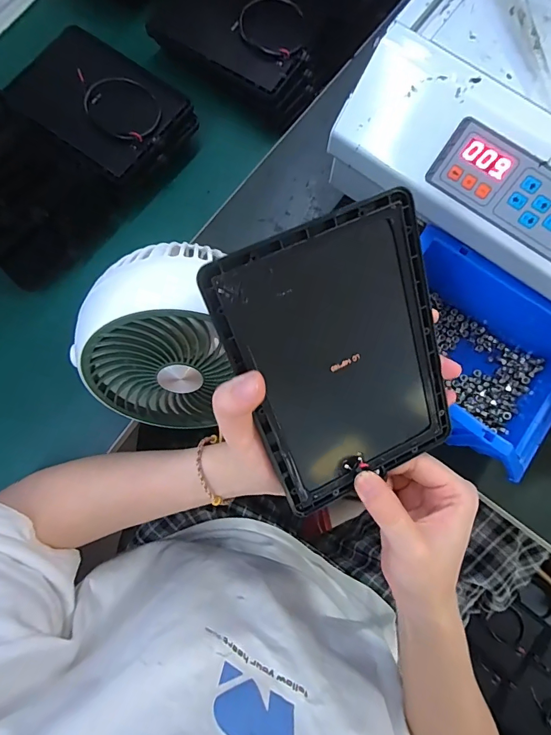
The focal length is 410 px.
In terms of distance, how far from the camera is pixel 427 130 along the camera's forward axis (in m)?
0.272

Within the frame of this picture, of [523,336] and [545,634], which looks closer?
[523,336]

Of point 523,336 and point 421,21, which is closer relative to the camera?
point 421,21

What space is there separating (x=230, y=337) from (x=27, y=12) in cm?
56.9

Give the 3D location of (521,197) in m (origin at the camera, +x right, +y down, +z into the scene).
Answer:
(0.160, -0.110, 0.265)

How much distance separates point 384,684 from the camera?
354mm

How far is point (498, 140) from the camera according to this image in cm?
26.0

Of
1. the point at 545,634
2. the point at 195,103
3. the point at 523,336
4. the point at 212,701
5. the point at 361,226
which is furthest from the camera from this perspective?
the point at 545,634

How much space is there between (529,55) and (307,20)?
0.254 meters

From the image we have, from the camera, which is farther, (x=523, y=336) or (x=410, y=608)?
(x=523, y=336)

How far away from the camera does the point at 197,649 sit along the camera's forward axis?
253mm

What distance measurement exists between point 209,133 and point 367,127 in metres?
0.213

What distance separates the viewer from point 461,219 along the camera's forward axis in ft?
0.950

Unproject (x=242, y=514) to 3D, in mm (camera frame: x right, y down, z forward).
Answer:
(-43, 193, 537)

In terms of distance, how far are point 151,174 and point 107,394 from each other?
24.1 centimetres

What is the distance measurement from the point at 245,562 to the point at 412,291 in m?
0.285

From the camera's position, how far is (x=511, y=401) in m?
0.356

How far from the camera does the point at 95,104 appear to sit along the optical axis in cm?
40.5

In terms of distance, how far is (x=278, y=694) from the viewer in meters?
0.264

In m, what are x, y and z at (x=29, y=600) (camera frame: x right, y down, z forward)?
(-0.147, 0.139, 0.245)

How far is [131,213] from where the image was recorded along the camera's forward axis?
0.420 m

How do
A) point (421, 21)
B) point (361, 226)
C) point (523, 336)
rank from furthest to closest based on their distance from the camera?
point (523, 336) → point (421, 21) → point (361, 226)

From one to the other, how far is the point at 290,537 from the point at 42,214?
44.4 cm
